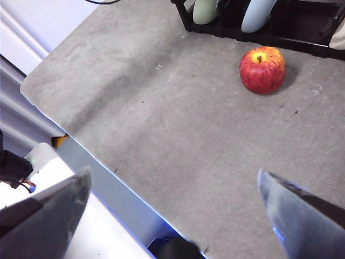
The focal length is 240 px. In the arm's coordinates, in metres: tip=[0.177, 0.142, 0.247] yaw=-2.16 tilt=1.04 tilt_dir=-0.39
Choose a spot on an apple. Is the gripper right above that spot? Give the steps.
Apple: pixel (262, 70)
Going straight down, the gripper lands at: (233, 253)
Offset right in the image: about 0.086 m
Offset up in the image: about 0.239 m
Image right, in the arm's axes = (cos(yaw), sin(yaw)) = (cos(-2.16), sin(-2.16)) = (-0.556, -0.831)
Image up, in the arm's axes = (-sin(yaw), cos(yaw)) = (0.831, -0.556)
Move = offset right * image right + offset up * image up = 0.086 * (-0.556, -0.831) + 0.239 * (0.831, -0.556) = (0.151, -0.204) m
New position = tip + move = (0.177, 0.142) + (0.151, -0.204) = (0.328, -0.062) m
Length of the move = sqrt(0.151^2 + (-0.204)^2) = 0.254 m
Lined up (within 0.02 m)? 0.254 >= 0.02, so no
